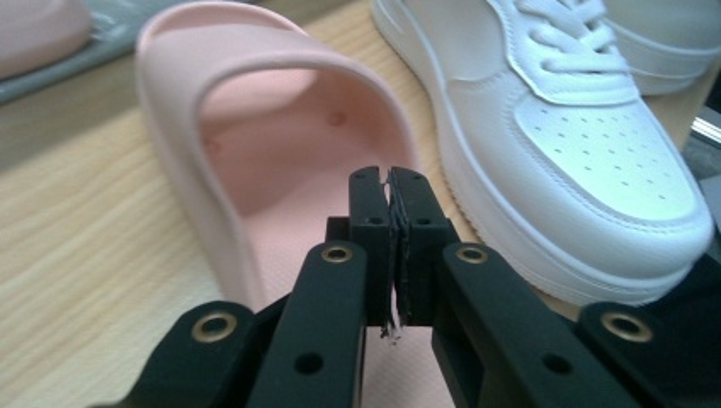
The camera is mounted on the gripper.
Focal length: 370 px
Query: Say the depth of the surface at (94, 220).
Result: 167 mm
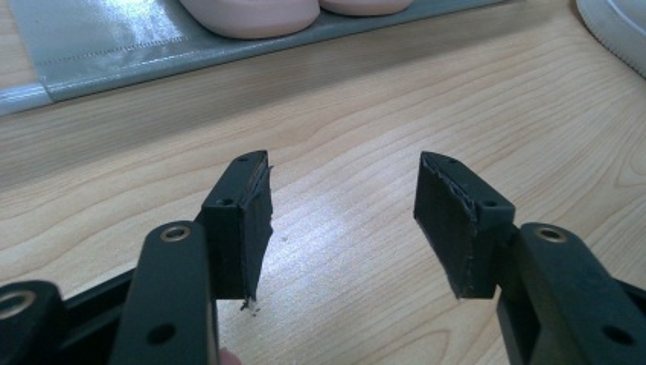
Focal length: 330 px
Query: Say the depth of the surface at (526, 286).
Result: 67 mm
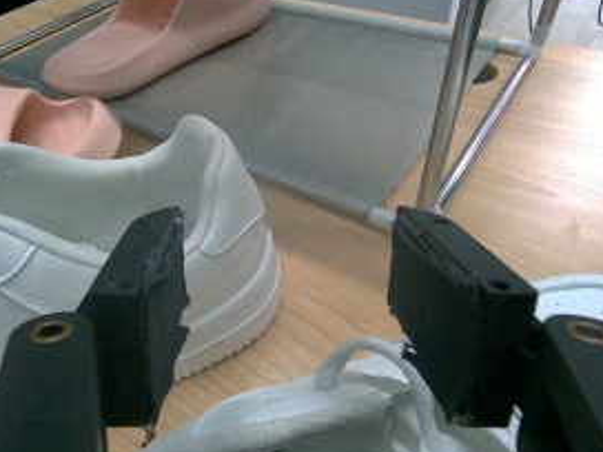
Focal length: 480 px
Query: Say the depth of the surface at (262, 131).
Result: 361 mm
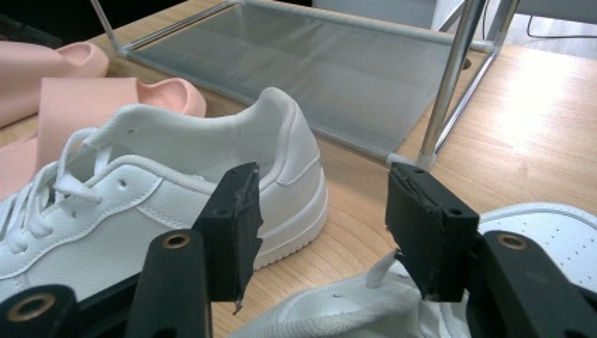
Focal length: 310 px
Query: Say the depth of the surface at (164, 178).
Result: 150 mm
